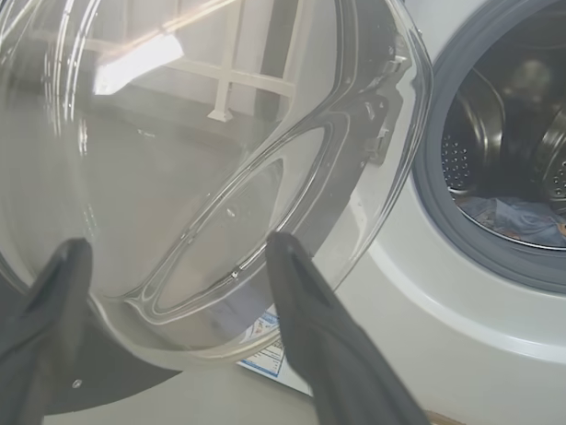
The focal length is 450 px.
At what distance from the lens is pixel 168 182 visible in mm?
206

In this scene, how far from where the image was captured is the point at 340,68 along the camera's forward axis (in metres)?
0.293

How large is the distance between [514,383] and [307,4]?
19.70 inches

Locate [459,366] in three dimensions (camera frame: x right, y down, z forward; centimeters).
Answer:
(19.7, 17.4, 57.8)

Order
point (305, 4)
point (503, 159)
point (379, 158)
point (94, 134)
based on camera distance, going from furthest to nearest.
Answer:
point (503, 159)
point (379, 158)
point (305, 4)
point (94, 134)

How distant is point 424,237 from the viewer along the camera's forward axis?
1.759 feet

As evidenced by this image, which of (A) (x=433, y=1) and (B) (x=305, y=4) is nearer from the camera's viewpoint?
(B) (x=305, y=4)

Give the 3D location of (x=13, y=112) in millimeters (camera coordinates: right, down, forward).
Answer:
(-110, -41, 165)

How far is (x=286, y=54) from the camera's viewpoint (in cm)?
24.9

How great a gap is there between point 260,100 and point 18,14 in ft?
0.424

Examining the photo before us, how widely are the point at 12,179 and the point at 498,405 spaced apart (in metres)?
0.592

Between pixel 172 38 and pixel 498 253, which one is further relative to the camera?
pixel 498 253

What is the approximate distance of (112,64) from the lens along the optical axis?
0.175 m

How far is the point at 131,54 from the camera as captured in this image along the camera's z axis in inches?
7.04

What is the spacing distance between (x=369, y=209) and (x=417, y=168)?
176mm

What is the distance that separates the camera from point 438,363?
583mm

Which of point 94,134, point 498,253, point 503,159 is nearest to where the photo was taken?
point 94,134

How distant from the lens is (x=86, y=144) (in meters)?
0.180

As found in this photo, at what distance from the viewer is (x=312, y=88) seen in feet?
0.916

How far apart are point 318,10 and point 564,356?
0.478 m

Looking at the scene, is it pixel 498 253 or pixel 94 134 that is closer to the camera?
pixel 94 134

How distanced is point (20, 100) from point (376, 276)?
1.493 ft

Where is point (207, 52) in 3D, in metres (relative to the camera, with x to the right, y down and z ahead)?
(-0.034, -0.075, 0.203)
